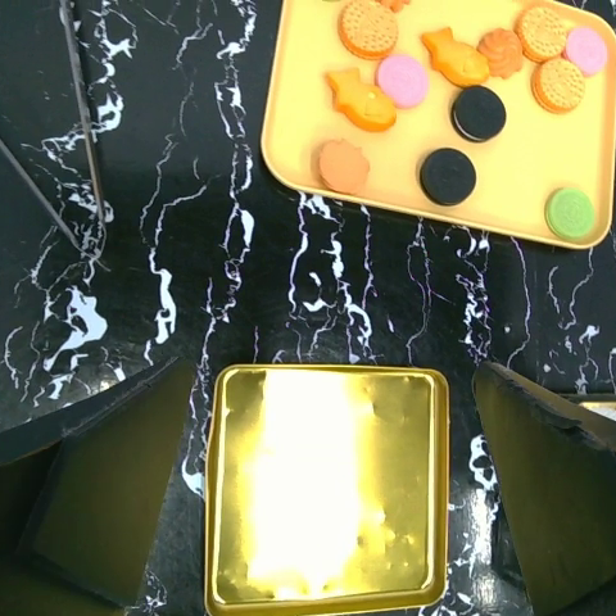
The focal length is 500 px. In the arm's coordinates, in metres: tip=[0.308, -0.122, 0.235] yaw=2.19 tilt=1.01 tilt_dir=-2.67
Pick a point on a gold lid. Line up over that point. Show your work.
Gold lid: at (329, 488)
Where the gripper would land: (261, 376)
Offset right in the picture ≈ 0.052 m
Offset up in the picture ≈ -0.080 m
Picture right, in the arm's axes = (cos(yaw), sin(yaw)) = (cos(2.19), sin(2.19)) = (-0.580, 0.814)
Picture up, in the arm's axes = (-sin(yaw), cos(yaw)) = (-0.814, -0.580)
Move = offset right × picture right + offset up × picture up = 0.052 × (-0.580, 0.814) + (-0.080) × (-0.814, -0.580) = (0.035, 0.089) m
New position = tip + move = (0.308, -0.122) + (0.035, 0.089) = (0.343, -0.033) m
Length of the move = √(0.035² + 0.089²) = 0.096 m
Lined up already (within 0.02 m)? 0.096 ≥ 0.02, so no
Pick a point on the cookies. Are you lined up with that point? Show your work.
Cookies: at (448, 176)
Where the gripper would land: (261, 376)
Offset right in the picture ≈ 0.142 m
Offset up in the picture ≈ 0.163 m
Picture right, in the arm's axes = (cos(yaw), sin(yaw)) = (cos(2.19), sin(2.19)) = (-0.580, 0.814)
Picture up, in the arm's axes = (-sin(yaw), cos(yaw)) = (-0.814, -0.580)
Move = offset right × picture right + offset up × picture up = 0.142 × (-0.580, 0.814) + 0.163 × (-0.814, -0.580) = (-0.215, 0.021) m
New position = tip + move = (0.308, -0.122) + (-0.215, 0.021) = (0.093, -0.101) m
Length of the move = √((-0.215)² + 0.021²) = 0.216 m
Lined up (within 0.02 m)? 0.216 ≥ 0.02, so no
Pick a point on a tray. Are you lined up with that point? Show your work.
Tray: at (517, 154)
Where the gripper would land: (261, 376)
Offset right in the picture ≈ 0.213 m
Offset up in the picture ≈ 0.195 m
Picture right, in the arm's axes = (cos(yaw), sin(yaw)) = (cos(2.19), sin(2.19)) = (-0.580, 0.814)
Picture up, in the arm's axes = (-sin(yaw), cos(yaw)) = (-0.814, -0.580)
Move = offset right × picture right + offset up × picture up = 0.213 × (-0.580, 0.814) + 0.195 × (-0.814, -0.580) = (-0.282, 0.060) m
New position = tip + move = (0.308, -0.122) + (-0.282, 0.060) = (0.026, -0.062) m
Length of the move = √((-0.282)² + 0.060²) = 0.288 m
Lined up (within 0.02 m)? 0.288 ≥ 0.02, so no
